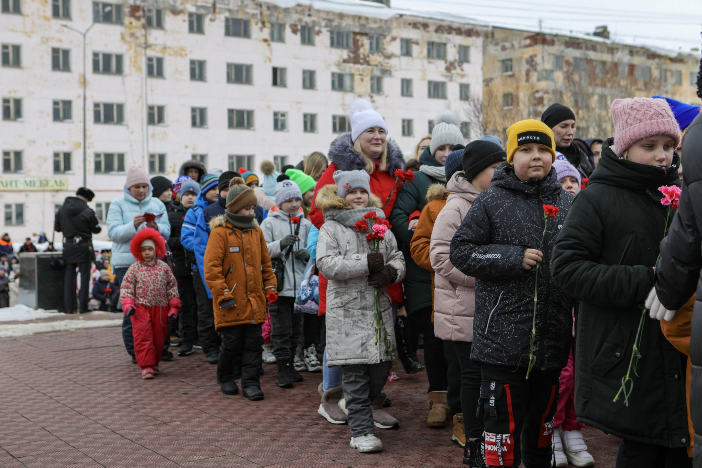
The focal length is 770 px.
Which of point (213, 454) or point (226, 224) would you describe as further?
point (226, 224)

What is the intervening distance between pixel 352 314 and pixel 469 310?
40.5 inches

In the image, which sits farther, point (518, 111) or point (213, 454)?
point (518, 111)

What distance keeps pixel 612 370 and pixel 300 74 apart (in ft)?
157

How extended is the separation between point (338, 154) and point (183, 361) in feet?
13.5

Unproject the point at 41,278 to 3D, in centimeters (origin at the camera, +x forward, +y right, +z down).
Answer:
(1473, -592, 86)

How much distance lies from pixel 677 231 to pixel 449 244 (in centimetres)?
218

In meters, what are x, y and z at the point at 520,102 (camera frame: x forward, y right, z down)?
(53.84, 11.83, -9.17)

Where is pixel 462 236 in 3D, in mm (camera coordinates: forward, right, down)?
(4301, 622, 15)

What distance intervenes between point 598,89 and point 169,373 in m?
40.7

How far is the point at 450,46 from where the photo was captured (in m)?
55.7

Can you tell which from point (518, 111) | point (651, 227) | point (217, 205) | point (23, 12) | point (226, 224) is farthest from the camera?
point (518, 111)

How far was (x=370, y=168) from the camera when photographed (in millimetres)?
6309

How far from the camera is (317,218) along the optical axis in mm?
6352

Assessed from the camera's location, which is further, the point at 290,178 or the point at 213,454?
the point at 290,178

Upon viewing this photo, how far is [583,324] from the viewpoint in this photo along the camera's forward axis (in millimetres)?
3479

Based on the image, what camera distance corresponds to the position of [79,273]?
46.1 ft

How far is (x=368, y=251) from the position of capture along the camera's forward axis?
18.7 ft

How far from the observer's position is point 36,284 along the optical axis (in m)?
14.6

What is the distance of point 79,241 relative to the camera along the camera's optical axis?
1377cm

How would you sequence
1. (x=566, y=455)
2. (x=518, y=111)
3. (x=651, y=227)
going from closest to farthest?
1. (x=651, y=227)
2. (x=566, y=455)
3. (x=518, y=111)

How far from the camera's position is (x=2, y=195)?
1644 inches

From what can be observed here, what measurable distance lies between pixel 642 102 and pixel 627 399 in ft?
4.34
